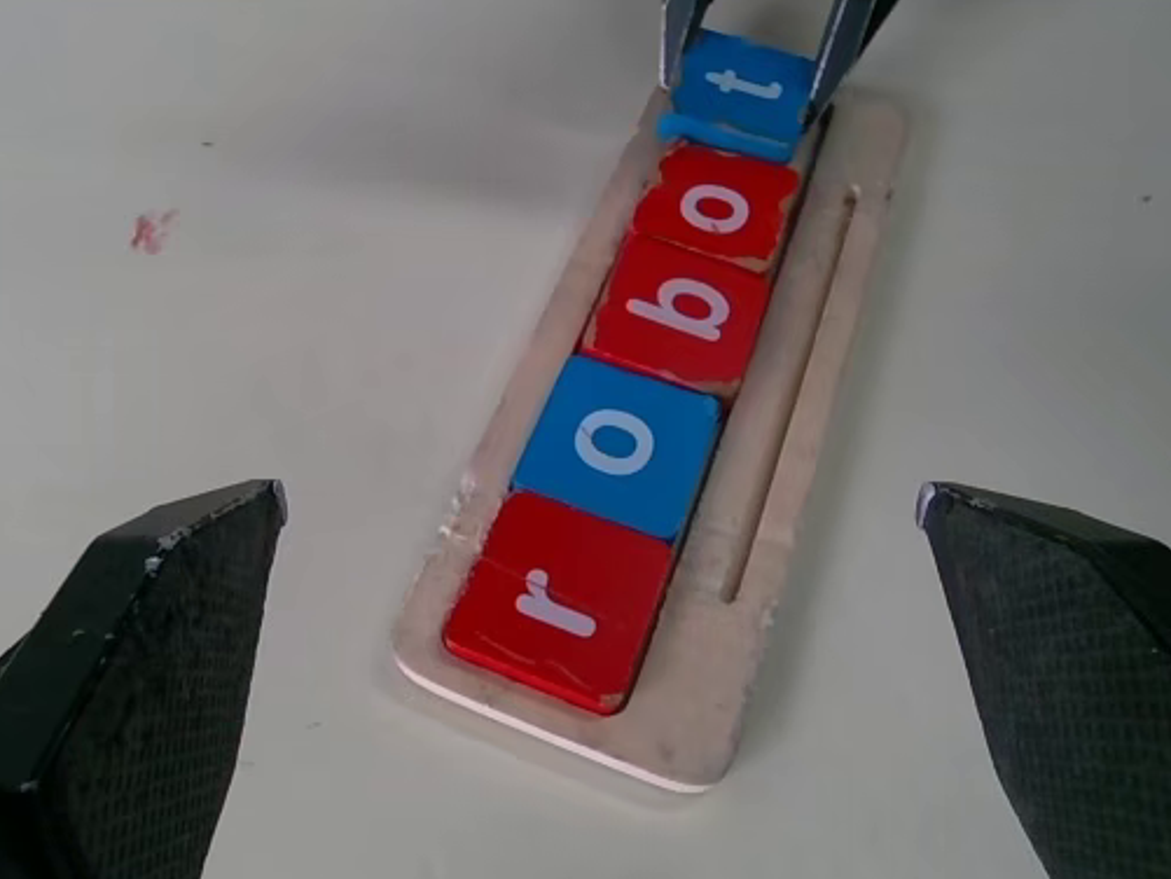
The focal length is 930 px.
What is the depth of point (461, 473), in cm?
17.7
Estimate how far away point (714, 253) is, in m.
0.190
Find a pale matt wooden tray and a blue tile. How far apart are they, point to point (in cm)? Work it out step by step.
Pale matt wooden tray: at (674, 735), depth ≈ 14.9 cm
Blue tile: at (622, 440), depth ≈ 16.9 cm
Gap in the image plane ≈ 4.8 cm
Depth gap = 16.9 - 14.9 = 2.0 cm
Distance = √(gap in the image plane² + depth gap²) = √(4.8² + 2.0²) = 5.2 cm
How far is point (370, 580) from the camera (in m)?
0.167
